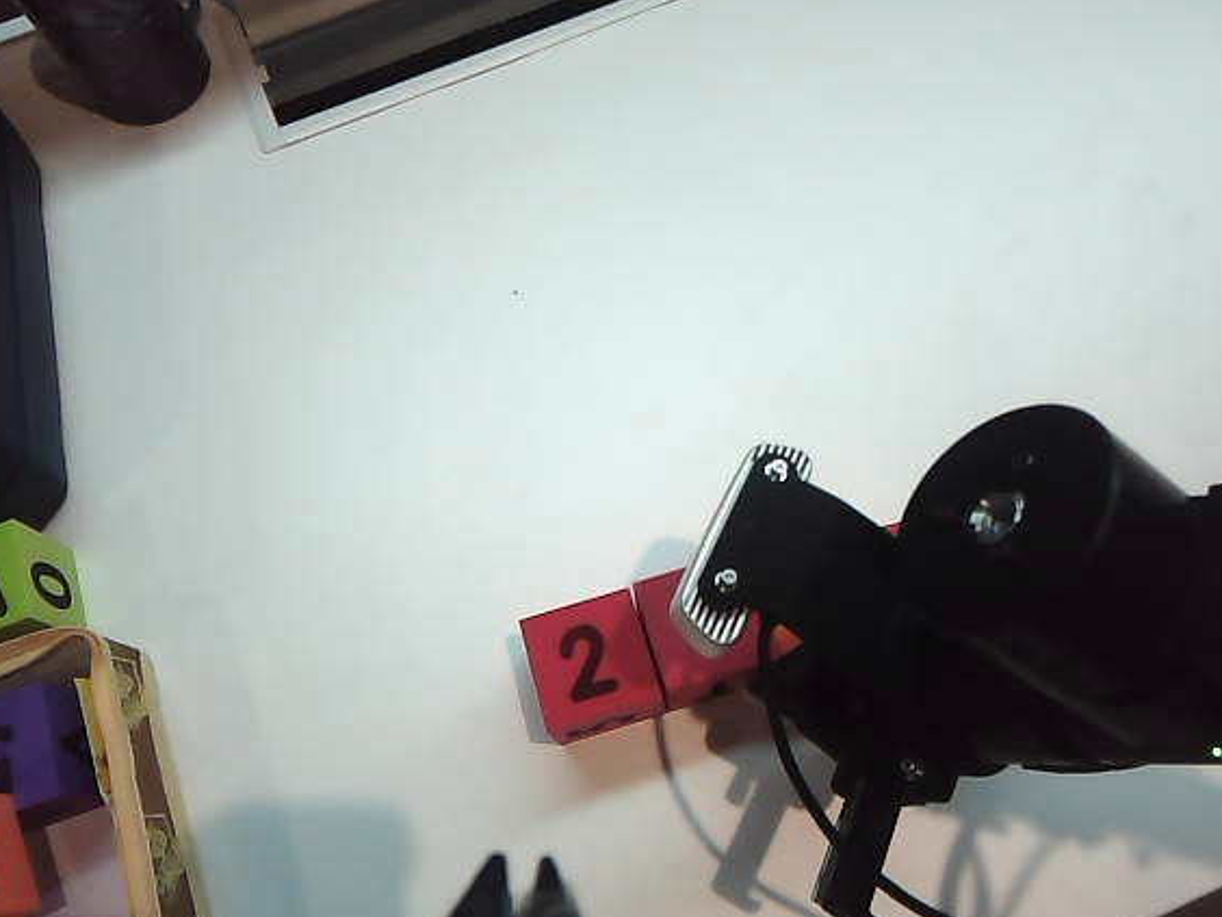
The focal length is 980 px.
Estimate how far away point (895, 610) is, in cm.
32.9
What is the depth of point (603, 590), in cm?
48.1
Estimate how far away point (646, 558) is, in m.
0.485
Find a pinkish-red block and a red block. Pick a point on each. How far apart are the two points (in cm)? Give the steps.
Pinkish-red block: pixel (690, 673), depth: about 41.3 cm
Red block: pixel (588, 651), depth: about 42.1 cm
Difference across the image: about 4.4 cm
Depth difference = 42.1 - 41.3 = 0.8 cm
Straight-line distance = sqrt(difference across the image^2 + depth difference^2) = sqrt(4.4^2 + 0.8^2) = 4.5 cm
